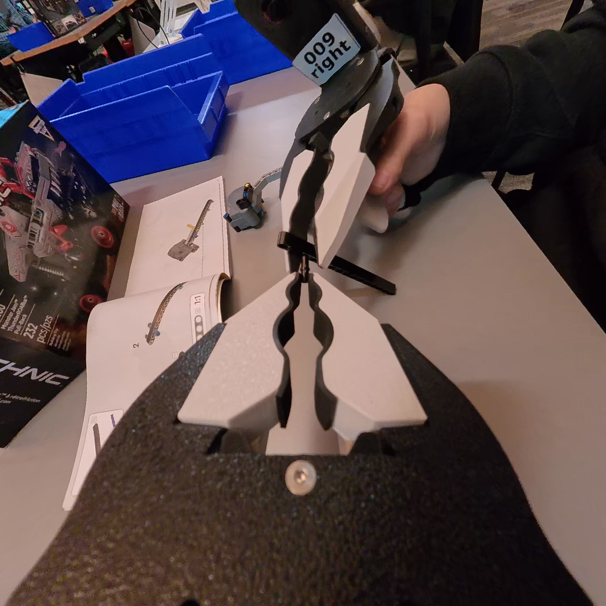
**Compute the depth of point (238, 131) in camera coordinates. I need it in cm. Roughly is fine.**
44

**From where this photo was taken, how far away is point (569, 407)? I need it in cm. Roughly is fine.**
15

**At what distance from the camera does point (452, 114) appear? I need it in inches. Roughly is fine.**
8

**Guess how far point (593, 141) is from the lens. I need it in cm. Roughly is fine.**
23

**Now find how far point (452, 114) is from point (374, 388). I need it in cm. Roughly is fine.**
24

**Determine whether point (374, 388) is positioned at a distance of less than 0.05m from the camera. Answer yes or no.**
No.

